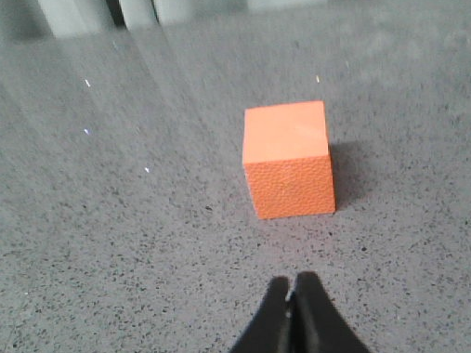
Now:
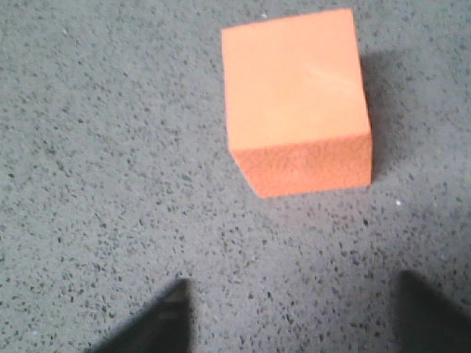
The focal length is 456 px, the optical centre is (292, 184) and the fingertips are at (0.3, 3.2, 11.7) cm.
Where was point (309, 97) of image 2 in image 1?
[294, 138]
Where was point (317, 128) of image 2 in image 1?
[297, 152]
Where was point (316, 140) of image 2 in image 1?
[296, 158]
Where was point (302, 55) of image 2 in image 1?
[292, 120]
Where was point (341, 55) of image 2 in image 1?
[315, 119]
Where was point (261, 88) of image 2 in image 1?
[266, 134]
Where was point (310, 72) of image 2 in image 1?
[295, 127]
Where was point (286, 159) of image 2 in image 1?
[277, 175]
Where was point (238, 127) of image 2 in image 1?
[249, 152]
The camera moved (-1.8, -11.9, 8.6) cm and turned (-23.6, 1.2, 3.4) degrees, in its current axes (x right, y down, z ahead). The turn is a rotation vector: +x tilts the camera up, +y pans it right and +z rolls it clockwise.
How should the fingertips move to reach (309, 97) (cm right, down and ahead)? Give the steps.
In image 1: (294, 138)
Lens distortion: small
Corrected for the turn = (294, 138) rotated by (23.6, -1.2, -3.4) degrees = (275, -72)
Shift in y = -72 - 97 = -169 px
Pixels from centre = -72 - 184 = -256 px
Depth = (focal length * move down - pixels from centre * move ahead) / shift = (456 * (-11.9) - (-256) * 8.6) / (-169) = (-5426.4 - (-2201.6)) / (-169) = -3224.8 / (-169) = 19.1 cm
Right of the camera = (x - centre x) * depth / focal length = (309 - 292) * 19.1 / 456 = 0.7 cm
Down from the camera = (y - centre y) * depth / focal length = (97 - 184) * 19.1 / 456 = -3.6 cm
From the fingertips = (right, down, depth) - fingertips = (0.7, -3.6, 19.1) - (0.3, 3.2, 11.7) = (0.4, -6.8, 7.4) cm
Would the fingertips close on that exact spot? no
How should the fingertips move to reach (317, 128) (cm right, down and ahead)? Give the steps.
In image 1: (297, 152)
Lens distortion: small
Corrected for the turn = (297, 152) rotated by (23.6, -1.2, -3.4) degrees = (279, -54)
Shift in y = -54 - 128 = -182 px
Pixels from centre = -54 - 184 = -238 px
Depth = (focal length * move down - pixels from centre * move ahead) / shift = (456 * (-11.9) - (-238) * 8.6) / (-182) = (-5426.4 - (-2046.8)) / (-182) = -3379.6 / (-182) = 18.6 cm
Right of the camera = (x - centre x) * depth / focal length = (317 - 292) * 18.6 / 456 = 1.0 cm
Down from the camera = (y - centre y) * depth / focal length = (128 - 184) * 18.6 / 456 = -2.3 cm
From the fingertips = (right, down, depth) - fingertips = (1.0, -2.3, 18.6) - (0.3, 3.2, 11.7) = (0.7, -5.5, 6.9) cm
Would the fingertips close on that exact spot? no
